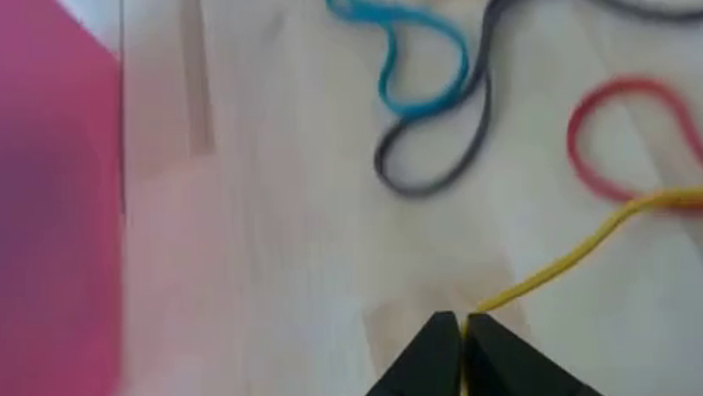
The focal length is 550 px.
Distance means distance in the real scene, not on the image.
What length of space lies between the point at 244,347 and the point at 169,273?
0.147 feet

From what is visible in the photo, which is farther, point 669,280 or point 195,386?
point 195,386

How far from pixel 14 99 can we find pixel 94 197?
40 mm

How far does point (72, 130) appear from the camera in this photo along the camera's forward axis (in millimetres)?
217

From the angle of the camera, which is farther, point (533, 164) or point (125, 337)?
point (125, 337)

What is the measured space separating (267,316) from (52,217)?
80mm

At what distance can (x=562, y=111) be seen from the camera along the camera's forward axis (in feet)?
0.494

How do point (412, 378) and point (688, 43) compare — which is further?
point (688, 43)

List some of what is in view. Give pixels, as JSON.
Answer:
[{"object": "red band", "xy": [632, 89]}]

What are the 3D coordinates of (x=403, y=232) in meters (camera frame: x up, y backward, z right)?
(-0.010, -0.160, 0.015)

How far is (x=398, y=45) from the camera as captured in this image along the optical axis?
18.9cm

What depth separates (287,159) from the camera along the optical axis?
192mm

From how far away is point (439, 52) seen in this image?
179 mm

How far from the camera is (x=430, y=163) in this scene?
164 mm

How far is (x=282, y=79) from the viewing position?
0.685ft

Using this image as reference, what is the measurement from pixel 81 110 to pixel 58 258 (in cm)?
6.5

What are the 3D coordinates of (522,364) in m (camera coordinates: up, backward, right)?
(-0.024, -0.078, 0.025)

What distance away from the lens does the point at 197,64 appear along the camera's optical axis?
0.775 feet
